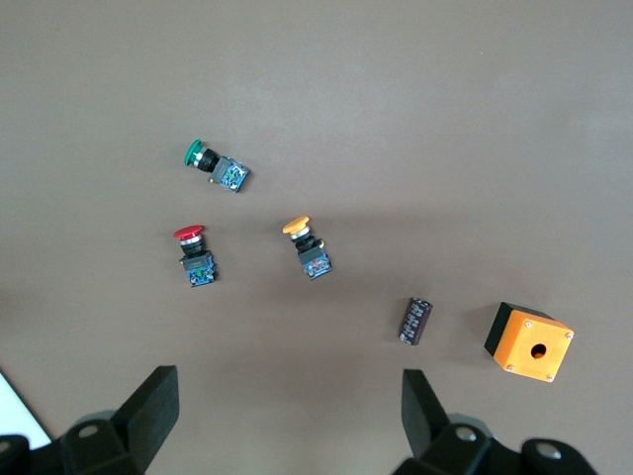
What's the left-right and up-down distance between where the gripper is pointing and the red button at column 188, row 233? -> left 15.6 centimetres, up 2.8 centimetres
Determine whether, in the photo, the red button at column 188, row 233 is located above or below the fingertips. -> above
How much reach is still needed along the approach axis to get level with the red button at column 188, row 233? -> 34.3 centimetres
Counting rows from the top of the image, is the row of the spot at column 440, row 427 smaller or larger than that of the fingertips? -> larger
